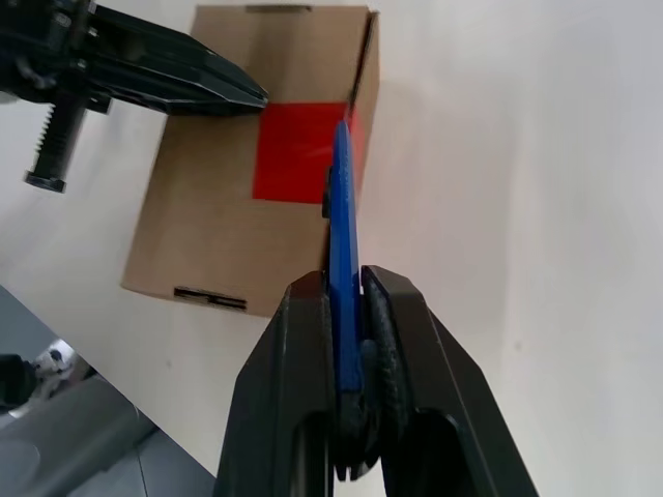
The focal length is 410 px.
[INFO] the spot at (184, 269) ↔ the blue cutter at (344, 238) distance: 106 millimetres
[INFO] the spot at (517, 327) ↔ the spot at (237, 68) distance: 177 millimetres
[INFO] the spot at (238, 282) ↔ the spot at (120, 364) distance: 124 millimetres
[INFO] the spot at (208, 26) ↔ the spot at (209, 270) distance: 123 millimetres
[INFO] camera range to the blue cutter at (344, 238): 91 millimetres
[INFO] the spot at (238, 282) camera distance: 167 millimetres
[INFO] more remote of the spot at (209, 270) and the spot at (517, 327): The spot at (517, 327)
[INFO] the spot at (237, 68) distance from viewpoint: 171 millimetres
